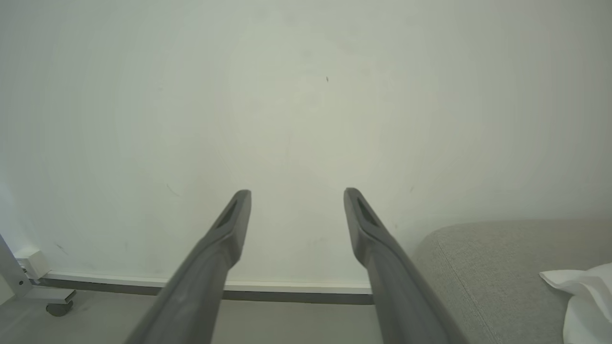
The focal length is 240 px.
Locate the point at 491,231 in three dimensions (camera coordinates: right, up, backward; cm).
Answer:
(29.8, -6.7, -37.1)

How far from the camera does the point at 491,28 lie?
1.255 ft

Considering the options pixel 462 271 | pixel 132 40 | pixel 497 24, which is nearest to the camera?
pixel 462 271

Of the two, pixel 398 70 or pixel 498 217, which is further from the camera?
pixel 498 217

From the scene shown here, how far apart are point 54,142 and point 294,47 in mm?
645

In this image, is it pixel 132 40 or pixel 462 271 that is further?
pixel 132 40

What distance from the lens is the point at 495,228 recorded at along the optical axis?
374 mm

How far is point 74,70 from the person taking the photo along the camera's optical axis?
488mm

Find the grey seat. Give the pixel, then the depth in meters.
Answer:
(478, 267), 0.312 meters

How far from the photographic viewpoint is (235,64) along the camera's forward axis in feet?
1.48

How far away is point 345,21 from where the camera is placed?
1.333 ft

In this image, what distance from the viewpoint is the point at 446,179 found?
488 mm

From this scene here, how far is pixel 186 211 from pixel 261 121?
1.009 ft

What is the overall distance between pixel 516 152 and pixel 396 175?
0.23 metres

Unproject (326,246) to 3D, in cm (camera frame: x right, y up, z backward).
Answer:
(4.7, -14.3, -58.4)

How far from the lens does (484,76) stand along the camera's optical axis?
41.0 centimetres

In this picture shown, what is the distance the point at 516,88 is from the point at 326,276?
571mm

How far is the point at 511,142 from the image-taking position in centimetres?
44.5
